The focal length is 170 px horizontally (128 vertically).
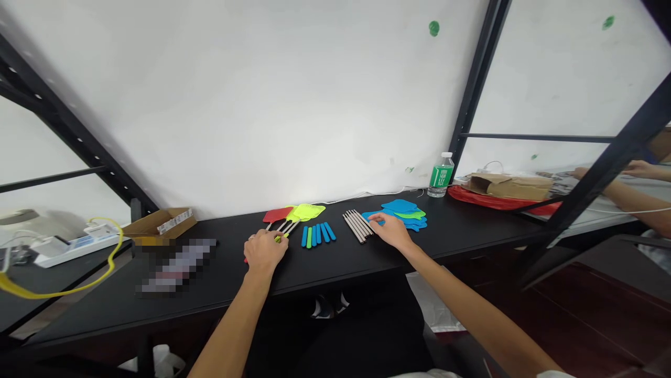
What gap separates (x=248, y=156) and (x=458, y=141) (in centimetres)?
78.8

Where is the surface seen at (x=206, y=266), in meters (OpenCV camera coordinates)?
(-0.368, 0.283, 0.465)

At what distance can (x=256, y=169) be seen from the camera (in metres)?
0.592

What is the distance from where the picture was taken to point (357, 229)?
19.37 inches

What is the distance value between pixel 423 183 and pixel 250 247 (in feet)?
2.456

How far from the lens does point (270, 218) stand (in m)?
0.584

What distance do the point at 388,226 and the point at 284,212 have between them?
0.387m

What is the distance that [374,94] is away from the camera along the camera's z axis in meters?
0.525

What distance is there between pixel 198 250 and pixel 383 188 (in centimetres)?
68.2

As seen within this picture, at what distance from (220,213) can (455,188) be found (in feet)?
3.026

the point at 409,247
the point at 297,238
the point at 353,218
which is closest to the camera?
the point at 409,247

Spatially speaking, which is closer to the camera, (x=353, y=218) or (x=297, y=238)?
(x=297, y=238)

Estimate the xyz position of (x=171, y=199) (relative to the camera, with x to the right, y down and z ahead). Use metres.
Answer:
(-0.591, 0.048, 0.589)

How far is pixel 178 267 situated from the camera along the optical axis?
1.365 ft

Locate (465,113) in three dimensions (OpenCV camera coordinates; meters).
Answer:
(0.451, -0.358, 0.598)

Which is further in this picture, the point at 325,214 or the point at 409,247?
the point at 325,214

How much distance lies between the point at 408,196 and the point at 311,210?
1.393 feet

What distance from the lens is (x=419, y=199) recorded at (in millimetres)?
701

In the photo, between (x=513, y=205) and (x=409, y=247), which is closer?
(x=409, y=247)

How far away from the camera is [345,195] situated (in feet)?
2.277

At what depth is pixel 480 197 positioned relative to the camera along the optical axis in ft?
1.864

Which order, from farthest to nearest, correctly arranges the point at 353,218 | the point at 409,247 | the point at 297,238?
the point at 353,218 → the point at 297,238 → the point at 409,247

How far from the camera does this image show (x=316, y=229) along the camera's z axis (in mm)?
504
